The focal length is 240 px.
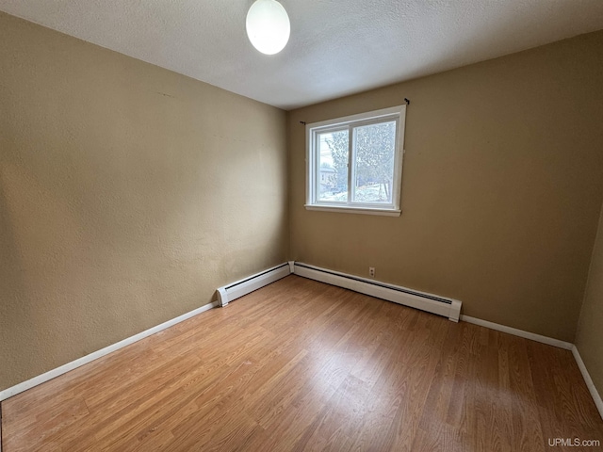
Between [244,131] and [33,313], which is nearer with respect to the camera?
[33,313]

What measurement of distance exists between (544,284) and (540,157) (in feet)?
3.34

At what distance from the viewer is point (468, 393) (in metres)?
1.51

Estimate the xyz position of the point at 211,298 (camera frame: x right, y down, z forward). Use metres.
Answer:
(-1.00, 0.80, 2.61)

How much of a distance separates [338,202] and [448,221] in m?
1.28

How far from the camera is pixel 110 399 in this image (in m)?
1.50

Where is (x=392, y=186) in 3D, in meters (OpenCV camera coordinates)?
(1.01, -0.44, 2.63)

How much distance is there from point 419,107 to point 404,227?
121cm

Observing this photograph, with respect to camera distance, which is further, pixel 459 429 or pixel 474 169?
pixel 474 169

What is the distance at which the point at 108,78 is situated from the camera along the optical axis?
1780 mm

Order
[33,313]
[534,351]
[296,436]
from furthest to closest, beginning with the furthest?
[534,351] → [33,313] → [296,436]

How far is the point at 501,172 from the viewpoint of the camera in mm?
1992

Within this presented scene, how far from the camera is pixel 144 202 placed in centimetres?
203

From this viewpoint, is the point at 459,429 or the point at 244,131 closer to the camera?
the point at 459,429

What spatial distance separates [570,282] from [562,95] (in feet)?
4.60

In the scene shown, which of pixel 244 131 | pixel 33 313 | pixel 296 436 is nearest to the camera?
pixel 296 436

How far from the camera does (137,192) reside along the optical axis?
1.98 meters

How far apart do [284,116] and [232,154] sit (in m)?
1.11

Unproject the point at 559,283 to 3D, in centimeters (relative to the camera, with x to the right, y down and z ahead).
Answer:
(203, 46, 186)

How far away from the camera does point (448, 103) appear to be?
217 centimetres

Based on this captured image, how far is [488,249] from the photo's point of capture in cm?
211

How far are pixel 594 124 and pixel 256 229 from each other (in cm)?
310

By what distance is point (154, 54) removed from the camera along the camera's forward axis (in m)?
1.85
